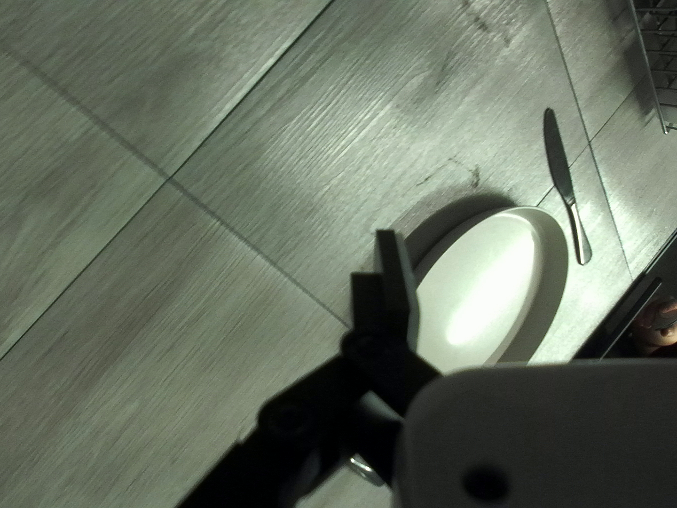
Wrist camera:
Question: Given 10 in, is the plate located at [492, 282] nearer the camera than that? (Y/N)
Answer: N

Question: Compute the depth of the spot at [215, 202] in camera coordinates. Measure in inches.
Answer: Somewhere near 13 in.

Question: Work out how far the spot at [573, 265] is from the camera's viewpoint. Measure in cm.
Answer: The camera is 63 cm from the spot at [573, 265].

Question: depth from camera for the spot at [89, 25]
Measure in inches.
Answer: Close to 10 in.

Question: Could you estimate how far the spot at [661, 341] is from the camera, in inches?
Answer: Close to 47 in.

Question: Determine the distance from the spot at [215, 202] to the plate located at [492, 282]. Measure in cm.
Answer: Estimated: 33 cm.

